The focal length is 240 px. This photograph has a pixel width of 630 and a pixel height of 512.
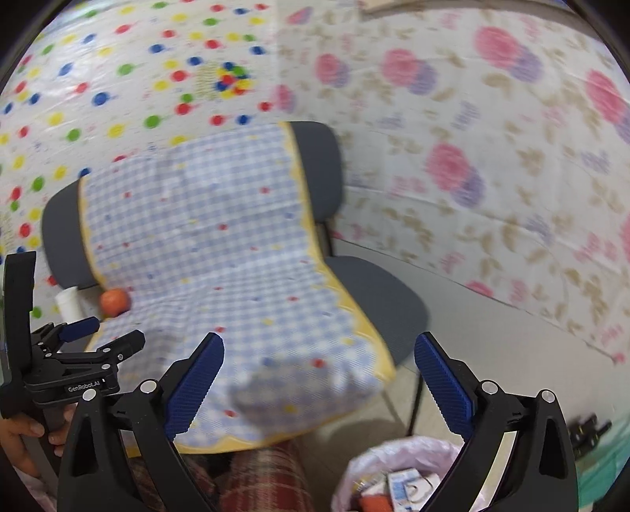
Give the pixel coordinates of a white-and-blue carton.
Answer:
(410, 485)

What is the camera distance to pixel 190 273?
1.760 feet

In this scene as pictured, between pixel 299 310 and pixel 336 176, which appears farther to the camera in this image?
pixel 336 176

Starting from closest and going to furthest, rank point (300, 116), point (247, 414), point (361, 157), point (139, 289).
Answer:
point (247, 414)
point (139, 289)
point (361, 157)
point (300, 116)

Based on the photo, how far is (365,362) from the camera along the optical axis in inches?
12.38

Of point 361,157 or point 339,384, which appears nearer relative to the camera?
point 339,384

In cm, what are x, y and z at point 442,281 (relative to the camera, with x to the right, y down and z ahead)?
(33.2, 3.5, 58.2)

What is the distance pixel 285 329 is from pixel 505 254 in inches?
19.26

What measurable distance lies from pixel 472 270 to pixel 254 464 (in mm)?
603

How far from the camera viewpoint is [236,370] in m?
0.301

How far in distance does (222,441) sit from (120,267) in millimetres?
466

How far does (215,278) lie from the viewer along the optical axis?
0.556 m

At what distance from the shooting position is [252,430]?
28.0 centimetres

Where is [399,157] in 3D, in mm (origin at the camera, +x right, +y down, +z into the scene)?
(206, -280, 543)

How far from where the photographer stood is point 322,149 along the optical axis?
1.841 feet

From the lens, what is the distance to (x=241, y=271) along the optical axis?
22.59 inches

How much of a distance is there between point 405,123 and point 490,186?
252mm

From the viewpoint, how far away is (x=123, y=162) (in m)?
0.407
